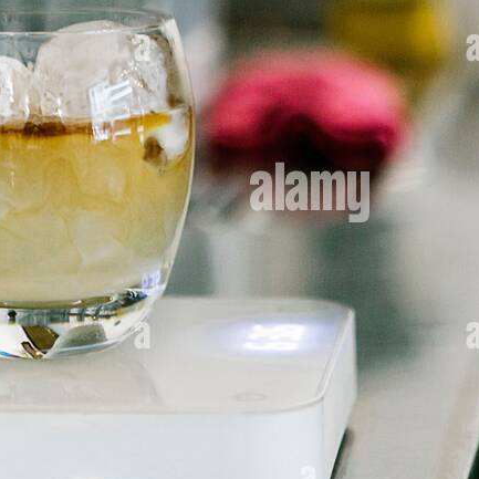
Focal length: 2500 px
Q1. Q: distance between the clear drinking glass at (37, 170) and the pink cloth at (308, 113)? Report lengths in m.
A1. around 0.535 metres

